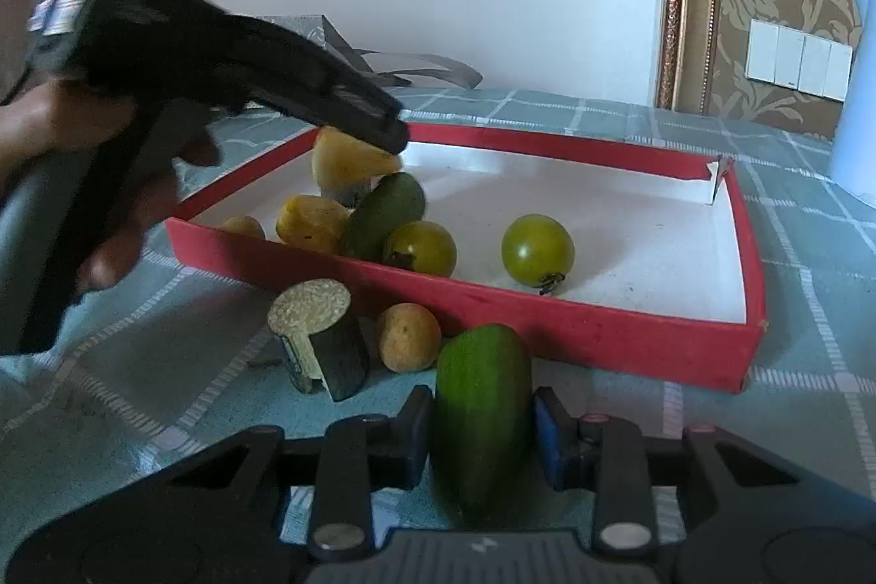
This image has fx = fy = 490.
A mislabeled point sits on the green cucumber-like fruit @ column 484, row 381 although it was supposed to mark the cut stub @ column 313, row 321. Is the mistake an offset to the left or right?
Right

If the cut stub and the green cucumber-like fruit @ column 484, row 381 were packed into a tray keeping their left-to-right order from the photo, which end would the cut stub go in, left or right?
Left

